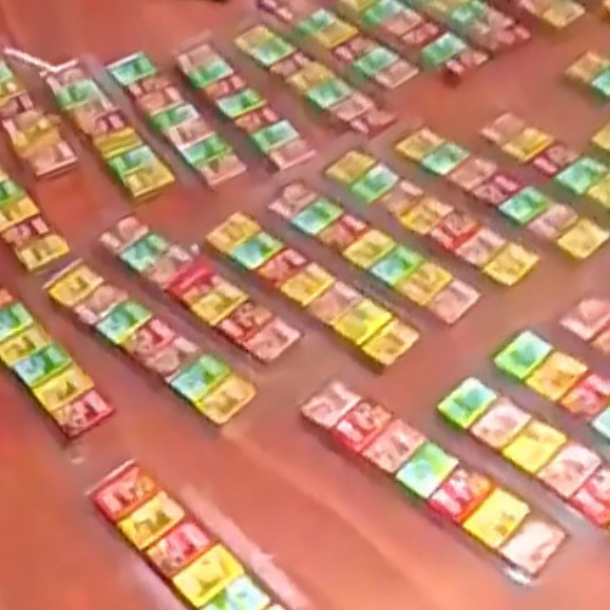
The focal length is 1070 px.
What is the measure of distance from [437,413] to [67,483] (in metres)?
0.167

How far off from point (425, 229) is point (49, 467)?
225 millimetres

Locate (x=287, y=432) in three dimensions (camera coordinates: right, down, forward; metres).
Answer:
(-0.008, 0.057, 0.478)

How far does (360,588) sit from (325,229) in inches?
7.61

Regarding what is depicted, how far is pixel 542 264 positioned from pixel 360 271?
0.287 feet

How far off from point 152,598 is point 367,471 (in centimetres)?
10.8

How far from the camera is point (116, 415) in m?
0.475

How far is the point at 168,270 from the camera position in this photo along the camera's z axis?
0.527 metres

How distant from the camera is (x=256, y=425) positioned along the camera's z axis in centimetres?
47.8

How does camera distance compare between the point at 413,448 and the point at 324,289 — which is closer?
the point at 413,448

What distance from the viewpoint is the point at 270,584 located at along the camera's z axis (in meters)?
0.424

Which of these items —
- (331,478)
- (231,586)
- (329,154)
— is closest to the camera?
(231,586)

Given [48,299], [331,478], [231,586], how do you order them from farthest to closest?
[48,299]
[331,478]
[231,586]

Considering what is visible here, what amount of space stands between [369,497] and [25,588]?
5.90 inches

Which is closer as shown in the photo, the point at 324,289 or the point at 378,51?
the point at 324,289

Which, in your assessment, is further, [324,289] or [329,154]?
[329,154]

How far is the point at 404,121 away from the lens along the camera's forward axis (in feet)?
2.019

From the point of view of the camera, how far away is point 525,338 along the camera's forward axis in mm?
510

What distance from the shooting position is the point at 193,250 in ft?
1.757

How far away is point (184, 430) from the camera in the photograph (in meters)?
0.475

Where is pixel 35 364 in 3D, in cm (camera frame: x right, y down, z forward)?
(-12.6, 2.8, 49.0)

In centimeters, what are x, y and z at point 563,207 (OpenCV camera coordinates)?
(12.9, -4.9, 56.7)

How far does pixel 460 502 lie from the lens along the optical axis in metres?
0.453
